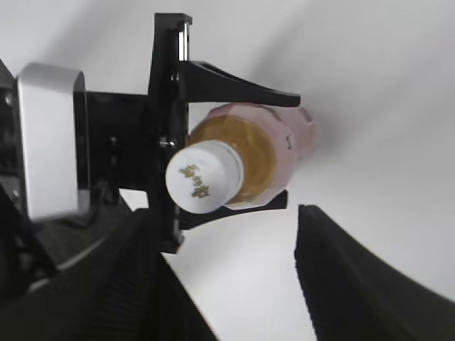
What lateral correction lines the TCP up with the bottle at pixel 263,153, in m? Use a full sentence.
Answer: To line the gripper up with the bottle at pixel 263,153, it needs to move 0.019 m to the right.
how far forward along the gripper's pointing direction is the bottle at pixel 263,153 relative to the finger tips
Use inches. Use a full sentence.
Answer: To be level with the bottle at pixel 263,153, the gripper must still advance 2.1 in.
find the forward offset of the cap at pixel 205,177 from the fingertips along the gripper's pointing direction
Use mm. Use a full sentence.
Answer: To be level with the cap at pixel 205,177, the gripper must still advance 23 mm.
